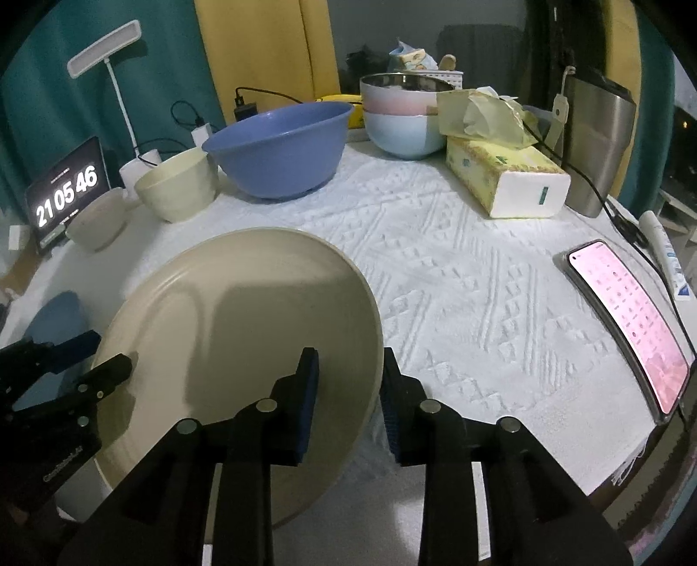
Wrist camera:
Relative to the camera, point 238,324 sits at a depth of one hundred sixty-two millimetres.
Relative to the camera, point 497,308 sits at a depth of one hundred fifty-one millimetres.
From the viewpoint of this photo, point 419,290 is one hundred seventy millimetres away.
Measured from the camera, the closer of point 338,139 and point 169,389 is point 169,389.
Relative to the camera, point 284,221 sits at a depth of two hundred forty-five millimetres.
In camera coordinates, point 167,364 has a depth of one hundred forty-three millimetres.
